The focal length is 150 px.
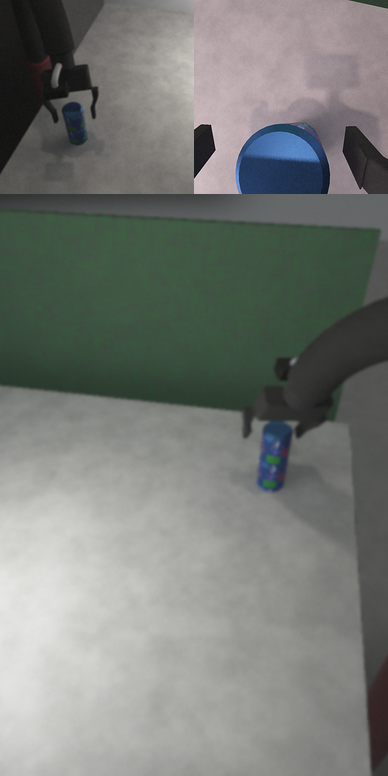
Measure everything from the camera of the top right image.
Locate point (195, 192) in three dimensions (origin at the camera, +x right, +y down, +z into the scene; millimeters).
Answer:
(-136, 137, 220)

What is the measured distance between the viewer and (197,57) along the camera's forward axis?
0.255 meters

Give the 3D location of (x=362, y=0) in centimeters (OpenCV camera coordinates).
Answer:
(26.4, -35.5, 55.3)

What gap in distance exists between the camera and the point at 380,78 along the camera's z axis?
0.209m

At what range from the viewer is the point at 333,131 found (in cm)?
20.7

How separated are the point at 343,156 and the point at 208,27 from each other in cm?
29.5

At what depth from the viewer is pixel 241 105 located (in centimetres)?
23.1

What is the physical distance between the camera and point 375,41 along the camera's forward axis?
218 millimetres

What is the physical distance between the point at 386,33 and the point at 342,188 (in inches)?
8.77

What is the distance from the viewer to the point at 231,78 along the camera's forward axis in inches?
9.47

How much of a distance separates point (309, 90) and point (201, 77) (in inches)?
6.96

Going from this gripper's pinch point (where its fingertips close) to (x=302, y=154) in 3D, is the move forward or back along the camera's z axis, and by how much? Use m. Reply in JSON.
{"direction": "back", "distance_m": 0.026}

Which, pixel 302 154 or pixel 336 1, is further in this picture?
pixel 336 1

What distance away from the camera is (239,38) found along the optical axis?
250 millimetres

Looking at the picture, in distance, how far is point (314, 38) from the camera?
23.2 cm

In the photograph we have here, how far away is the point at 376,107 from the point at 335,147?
0.077 m

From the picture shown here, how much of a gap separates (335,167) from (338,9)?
231 millimetres

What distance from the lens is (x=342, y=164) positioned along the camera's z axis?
199 mm

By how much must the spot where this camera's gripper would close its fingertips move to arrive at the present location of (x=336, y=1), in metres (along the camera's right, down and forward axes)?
(0.080, -0.178, 0.131)

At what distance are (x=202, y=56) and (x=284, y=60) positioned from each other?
139 mm

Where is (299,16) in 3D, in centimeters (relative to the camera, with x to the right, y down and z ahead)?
(1.4, -12.8, 24.1)
